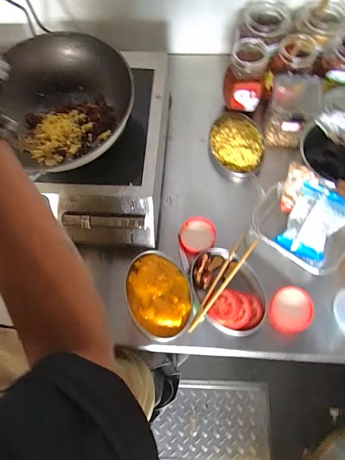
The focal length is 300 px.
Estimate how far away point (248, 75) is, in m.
0.69
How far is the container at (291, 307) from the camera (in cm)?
61.3
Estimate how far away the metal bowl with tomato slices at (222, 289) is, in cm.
62.3
